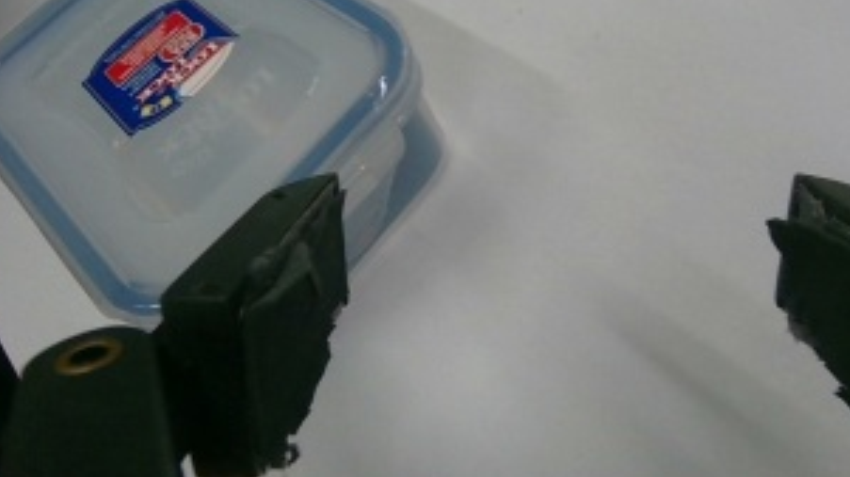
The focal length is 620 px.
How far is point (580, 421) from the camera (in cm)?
14.7
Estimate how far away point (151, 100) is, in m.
0.155
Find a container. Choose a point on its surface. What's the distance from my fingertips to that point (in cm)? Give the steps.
Where the fingertips would meet: pixel (558, 213), depth ≈ 11.2 cm
Container: pixel (204, 80), depth ≈ 15.4 cm
Forward = object depth - fingertip depth = 15.4 - 11.2 = 4.2 cm
Right of the fingertips ≈ -8.6 cm
Down from the fingertips ≈ -3.1 cm
Total distance = √(forward² + right² + down²) = √(4.2² + (-8.6)² + (-3.1)²) = 10.1 cm
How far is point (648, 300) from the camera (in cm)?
15.7
